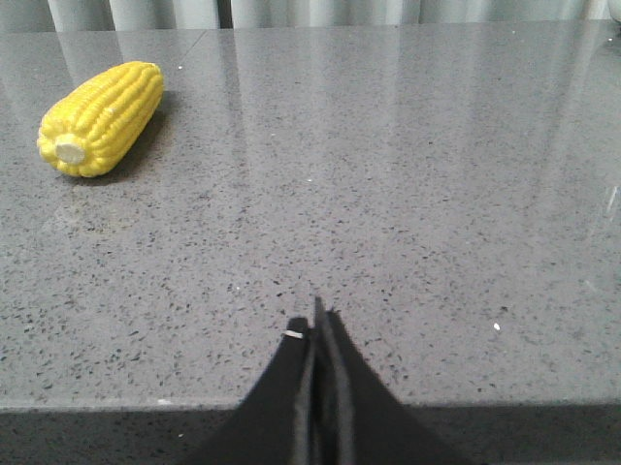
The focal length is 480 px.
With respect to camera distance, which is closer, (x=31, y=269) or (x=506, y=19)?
(x=31, y=269)

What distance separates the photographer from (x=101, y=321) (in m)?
0.202

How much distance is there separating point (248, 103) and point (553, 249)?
0.284 m

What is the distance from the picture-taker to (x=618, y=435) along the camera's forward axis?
16.9 cm

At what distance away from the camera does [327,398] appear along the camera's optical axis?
8.2 centimetres

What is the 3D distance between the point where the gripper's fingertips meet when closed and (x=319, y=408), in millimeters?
24

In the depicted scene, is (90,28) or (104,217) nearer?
(104,217)

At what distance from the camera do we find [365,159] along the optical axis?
32.6cm

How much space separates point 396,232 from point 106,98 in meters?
0.204

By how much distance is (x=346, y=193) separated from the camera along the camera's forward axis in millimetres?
288

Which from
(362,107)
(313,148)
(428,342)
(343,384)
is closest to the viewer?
(343,384)

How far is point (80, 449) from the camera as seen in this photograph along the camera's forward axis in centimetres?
17.1

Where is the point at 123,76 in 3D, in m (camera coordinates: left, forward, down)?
(0.135, 0.352, -0.106)

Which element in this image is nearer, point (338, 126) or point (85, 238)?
point (85, 238)

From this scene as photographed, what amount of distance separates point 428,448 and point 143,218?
23.4 centimetres

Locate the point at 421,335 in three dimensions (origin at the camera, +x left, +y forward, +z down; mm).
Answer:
(-45, 191, 46)

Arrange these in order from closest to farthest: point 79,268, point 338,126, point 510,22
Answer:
1. point 79,268
2. point 338,126
3. point 510,22

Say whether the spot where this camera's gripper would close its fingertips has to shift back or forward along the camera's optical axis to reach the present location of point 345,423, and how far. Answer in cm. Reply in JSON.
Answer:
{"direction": "back", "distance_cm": 4.6}

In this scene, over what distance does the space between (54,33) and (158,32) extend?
15.1cm

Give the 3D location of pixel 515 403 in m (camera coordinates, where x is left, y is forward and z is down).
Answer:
(-0.071, 0.166, 0.063)

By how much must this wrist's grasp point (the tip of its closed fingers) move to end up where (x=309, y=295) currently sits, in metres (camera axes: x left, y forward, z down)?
(0.002, 0.096, 0.001)

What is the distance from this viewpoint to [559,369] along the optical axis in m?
0.176

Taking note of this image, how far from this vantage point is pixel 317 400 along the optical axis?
93 millimetres

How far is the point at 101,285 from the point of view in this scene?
8.71 inches

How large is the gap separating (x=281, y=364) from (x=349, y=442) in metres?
0.026

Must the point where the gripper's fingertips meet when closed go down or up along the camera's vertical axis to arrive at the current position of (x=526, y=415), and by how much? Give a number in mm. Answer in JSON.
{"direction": "down", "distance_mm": 35}

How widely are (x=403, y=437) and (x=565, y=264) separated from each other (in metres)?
0.193
